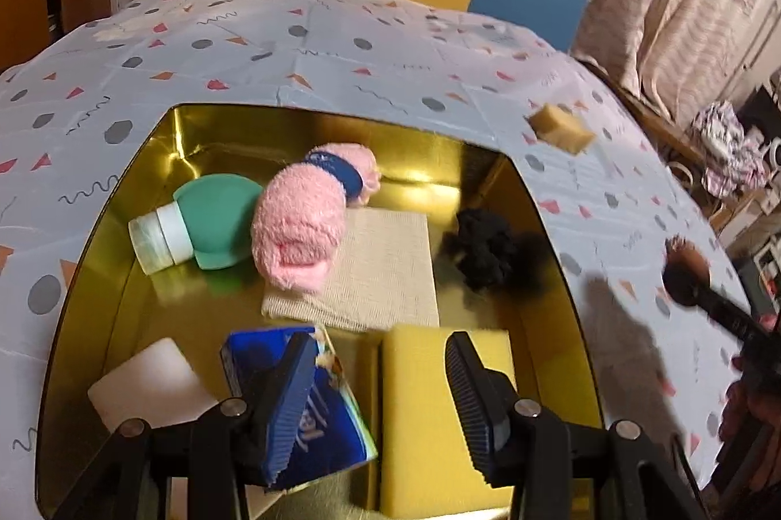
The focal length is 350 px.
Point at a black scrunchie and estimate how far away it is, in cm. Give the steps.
Position in the image: (484, 248)
Edges: (479, 292), (510, 225)
Apparent span = sqrt((510 - 479)^2 + (292 - 225)^2) = 74 px
Physical span: about 5.3 cm
Distance = focal length * physical span / apparent span = 350 * 5.3 / 74 = 25.1 cm
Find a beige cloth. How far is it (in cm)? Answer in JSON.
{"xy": [381, 271], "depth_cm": 21.2}
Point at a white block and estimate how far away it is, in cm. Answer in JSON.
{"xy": [151, 385], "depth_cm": 13.1}
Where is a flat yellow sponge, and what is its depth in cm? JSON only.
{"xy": [433, 420], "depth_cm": 14.9}
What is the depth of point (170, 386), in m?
0.136
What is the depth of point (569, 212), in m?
0.357
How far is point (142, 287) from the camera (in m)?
0.179
